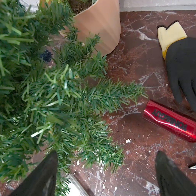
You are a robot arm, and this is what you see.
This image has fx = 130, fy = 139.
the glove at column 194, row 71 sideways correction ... right 20.5 cm
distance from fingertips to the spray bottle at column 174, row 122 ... 22.3 cm
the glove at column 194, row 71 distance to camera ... 30.0 cm
